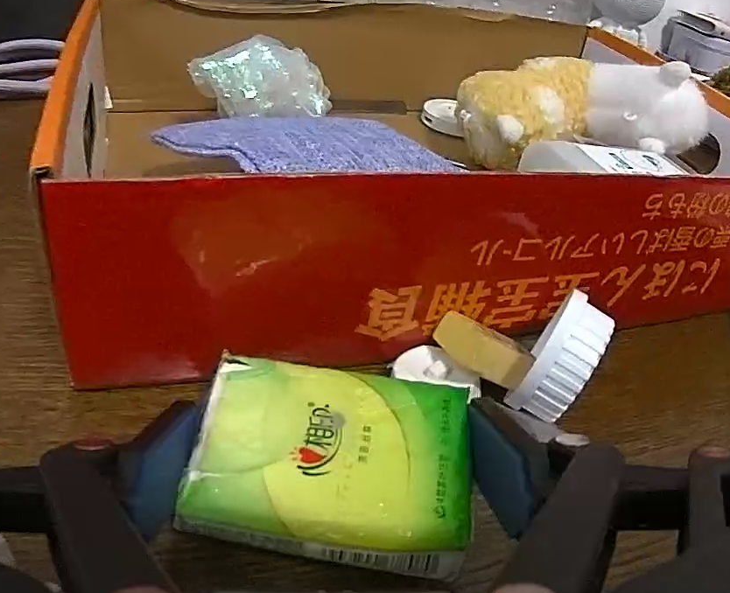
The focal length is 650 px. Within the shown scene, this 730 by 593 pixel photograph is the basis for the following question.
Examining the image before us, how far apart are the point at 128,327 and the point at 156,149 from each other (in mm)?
170

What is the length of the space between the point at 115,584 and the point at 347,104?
363 mm

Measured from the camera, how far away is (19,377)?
18.3cm

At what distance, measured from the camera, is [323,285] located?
0.184 metres

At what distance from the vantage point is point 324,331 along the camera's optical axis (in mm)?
196

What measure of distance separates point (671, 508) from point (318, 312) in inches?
4.74

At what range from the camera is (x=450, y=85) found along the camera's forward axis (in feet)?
1.326

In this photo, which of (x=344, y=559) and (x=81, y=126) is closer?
(x=344, y=559)

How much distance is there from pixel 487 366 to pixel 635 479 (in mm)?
99

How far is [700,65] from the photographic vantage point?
0.642 meters

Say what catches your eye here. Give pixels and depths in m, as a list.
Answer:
- green tissue pack [339, 470]: 0.139 m
- sparkly pouch [258, 77]: 0.311 m
- red cardboard box [339, 242]: 0.176 m
- yellow-and-white plush toy [583, 98]: 0.330 m
- ribbed white cap [565, 358]: 0.179 m
- yellow block [483, 347]: 0.197 m

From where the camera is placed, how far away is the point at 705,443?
20.2 cm

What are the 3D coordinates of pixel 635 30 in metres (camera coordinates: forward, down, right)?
(0.616, -0.280, 0.293)

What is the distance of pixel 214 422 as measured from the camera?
5.70 inches

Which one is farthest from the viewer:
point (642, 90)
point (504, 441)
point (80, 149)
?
point (642, 90)

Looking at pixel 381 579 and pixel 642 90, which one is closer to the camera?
pixel 381 579

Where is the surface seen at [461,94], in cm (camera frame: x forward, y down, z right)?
(33.0, -10.5, 5.1)

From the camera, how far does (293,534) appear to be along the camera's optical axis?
0.132 metres
